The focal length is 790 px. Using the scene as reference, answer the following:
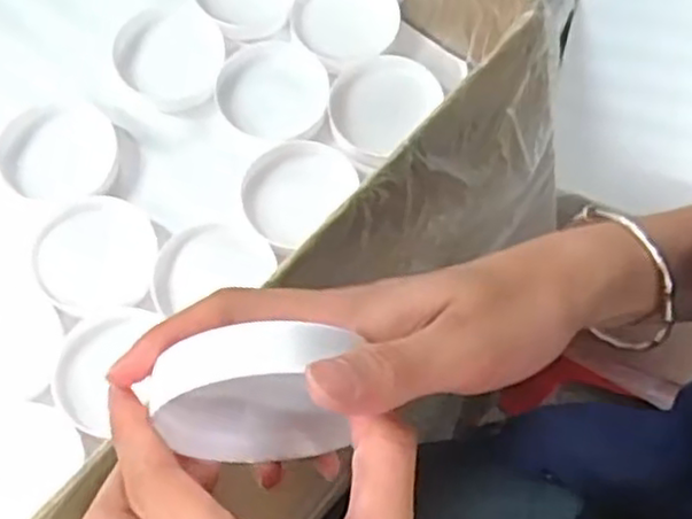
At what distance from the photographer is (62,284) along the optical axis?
1.578 feet

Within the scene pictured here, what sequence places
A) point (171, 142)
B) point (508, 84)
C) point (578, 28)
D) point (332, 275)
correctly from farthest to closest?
point (578, 28) > point (171, 142) > point (508, 84) > point (332, 275)

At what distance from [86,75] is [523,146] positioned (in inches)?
11.74

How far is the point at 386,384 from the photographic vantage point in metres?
0.22

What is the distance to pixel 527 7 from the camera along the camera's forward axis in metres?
0.48

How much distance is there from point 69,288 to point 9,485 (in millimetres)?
121

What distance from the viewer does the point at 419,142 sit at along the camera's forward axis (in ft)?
1.47

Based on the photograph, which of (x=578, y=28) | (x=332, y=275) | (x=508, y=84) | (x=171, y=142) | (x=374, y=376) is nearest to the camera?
(x=374, y=376)

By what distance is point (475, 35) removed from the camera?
1.732 ft

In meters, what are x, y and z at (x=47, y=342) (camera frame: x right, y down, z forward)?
(-0.180, 0.050, 0.466)

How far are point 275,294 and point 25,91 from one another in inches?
13.97

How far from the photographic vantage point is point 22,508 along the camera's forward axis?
16.41 inches

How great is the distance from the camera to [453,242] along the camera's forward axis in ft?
1.59

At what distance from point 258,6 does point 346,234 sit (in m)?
0.23

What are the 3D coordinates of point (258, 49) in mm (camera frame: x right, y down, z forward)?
(-62, -148, 553)

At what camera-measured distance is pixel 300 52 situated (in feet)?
1.80

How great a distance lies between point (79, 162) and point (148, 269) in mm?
88

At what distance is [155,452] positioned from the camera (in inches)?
8.92

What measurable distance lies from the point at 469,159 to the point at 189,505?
1.035ft

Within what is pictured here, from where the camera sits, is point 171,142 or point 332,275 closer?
point 332,275

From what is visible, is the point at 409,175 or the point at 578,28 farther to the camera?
the point at 578,28

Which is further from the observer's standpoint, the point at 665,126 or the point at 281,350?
the point at 665,126

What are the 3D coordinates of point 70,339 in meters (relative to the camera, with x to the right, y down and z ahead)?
(-0.165, 0.048, 0.465)
